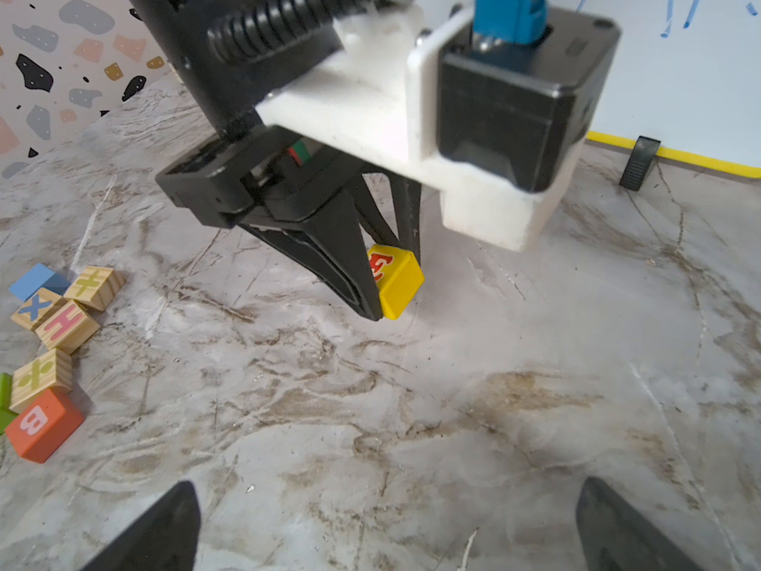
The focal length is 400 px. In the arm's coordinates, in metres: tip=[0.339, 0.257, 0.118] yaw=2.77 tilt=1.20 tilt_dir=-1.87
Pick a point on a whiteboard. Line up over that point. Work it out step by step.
Whiteboard: at (753, 12)
Spot straight below the gripper: (436, 567)
Gap right in the picture ≈ 0.196 m
Gap up in the picture ≈ 0.211 m
Picture right, in the arm's axes = (cos(yaw), sin(yaw)) = (cos(2.77), sin(2.77)) = (-0.932, 0.363)
Picture up, in the arm's axes = (-sin(yaw), cos(yaw)) = (-0.363, -0.932)
Move = gap right · picture right + gap up · picture up = 0.196 · (-0.932, 0.363) + 0.211 · (-0.363, -0.932) = (-0.259, -0.126) m
Goal = tip + move = (0.339, 0.257) + (-0.259, -0.126) = (0.080, 0.131) m
Length of the move = √((-0.259)² + (-0.126)²) = 0.288 m
Lined up already (within 0.02 m)? 0.288 ≥ 0.02, so no
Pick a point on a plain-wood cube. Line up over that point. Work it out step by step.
Plain-wood cube: at (92, 289)
Spot straight below the gripper: (436, 567)
Gap right in the picture ≈ -0.245 m
Gap up in the picture ≈ 0.164 m
Picture right, in the arm's axes = (cos(yaw), sin(yaw)) = (cos(2.77), sin(2.77)) = (-0.932, 0.363)
Picture up, in the arm's axes = (-sin(yaw), cos(yaw)) = (-0.363, -0.932)
Move = gap right · picture right + gap up · picture up = -0.245 · (-0.932, 0.363) + 0.164 · (-0.363, -0.932) = (0.169, -0.242) m
Goal = tip + move = (0.339, 0.257) + (0.169, -0.242) = (0.508, 0.015) m
Length of the move = √(0.169² + (-0.242)²) = 0.295 m
Lined up already (within 0.02 m)? 0.295 ≥ 0.02, so no
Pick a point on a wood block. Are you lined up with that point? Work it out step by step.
Wood block: at (45, 373)
Spot straight below the gripper: (436, 567)
Gap right in the picture ≈ -0.247 m
Gap up in the picture ≈ 0.100 m
Picture right, in the arm's axes = (cos(yaw), sin(yaw)) = (cos(2.77), sin(2.77)) = (-0.932, 0.363)
Picture up, in the arm's axes = (-sin(yaw), cos(yaw)) = (-0.363, -0.932)
Move = gap right · picture right + gap up · picture up = -0.247 · (-0.932, 0.363) + 0.100 · (-0.363, -0.932) = (0.194, -0.183) m
Goal = tip + move = (0.339, 0.257) + (0.194, -0.183) = (0.533, 0.074) m
Length of the move = √(0.194² + (-0.183)²) = 0.267 m
Lined up (within 0.02 m)? 0.267 ≥ 0.02, so no
